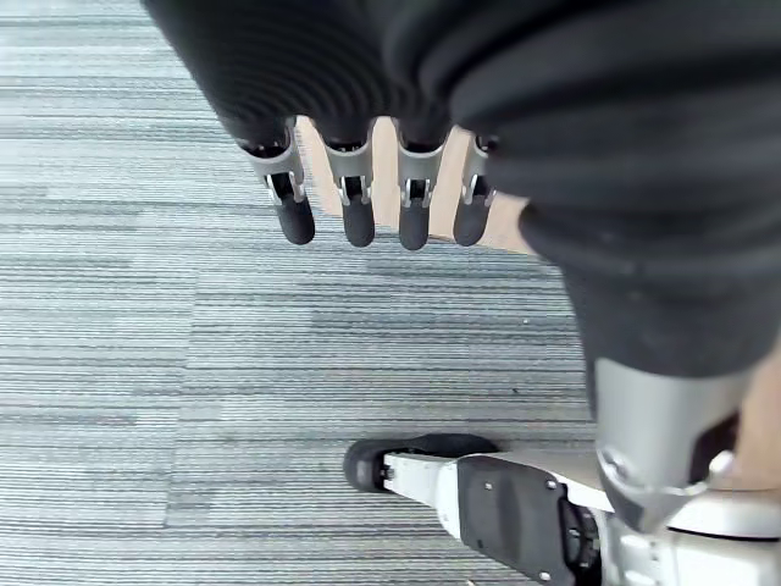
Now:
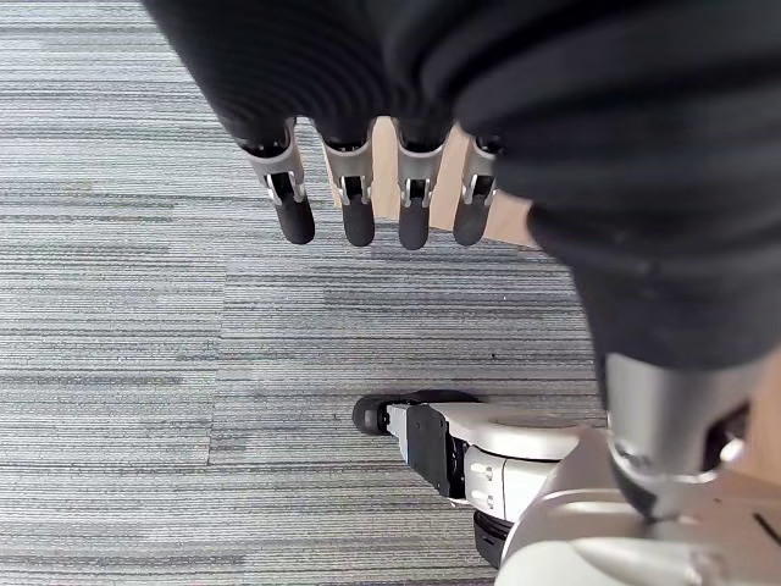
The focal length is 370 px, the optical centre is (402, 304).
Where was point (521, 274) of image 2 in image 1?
[545, 292]
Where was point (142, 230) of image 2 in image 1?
[101, 240]
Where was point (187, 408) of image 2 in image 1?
[142, 455]
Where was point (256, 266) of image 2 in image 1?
[232, 282]
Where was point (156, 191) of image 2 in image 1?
[120, 196]
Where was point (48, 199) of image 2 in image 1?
out of view
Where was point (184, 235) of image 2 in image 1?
[149, 246]
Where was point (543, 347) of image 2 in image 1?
[574, 379]
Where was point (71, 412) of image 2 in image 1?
[6, 456]
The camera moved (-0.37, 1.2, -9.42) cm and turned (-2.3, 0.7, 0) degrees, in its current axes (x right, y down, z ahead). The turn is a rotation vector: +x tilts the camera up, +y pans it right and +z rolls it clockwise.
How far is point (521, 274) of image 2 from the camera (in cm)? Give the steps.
Match in image 1: (545, 292)
Lens distortion: small
Without the rotation = (545, 292) rotated by (2.3, -0.7, 0) degrees = (540, 277)
Disparity in x = 540 - 521 = 19 px
Pixels from centre = 540 - 402 = 138 px
Depth = (focal length × move right - pixels from centre × move ahead) / disparity = (370 × (-0.37) - 138 × (-9.42)) / 19 = (-136.9 - (-1299.96)) / 19 = 1163.06 / 19 = 61.2 cm
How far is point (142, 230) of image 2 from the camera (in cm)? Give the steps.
Match in image 1: (101, 240)
Lens distortion: small
Without the rotation = (101, 240) rotated by (2.3, -0.7, 0) degrees = (91, 224)
Disparity in x = 91 - 142 = -51 px
Pixels from centre = 91 - 402 = -311 px
Depth = (focal length × move right - pixels from centre × move ahead) / disparity = (370 × (-0.37) - (-311) × (-9.42)) / (-51) = (-136.9 - 2929.62) / (-51) = -3066.52 / (-51) = 60.1 cm
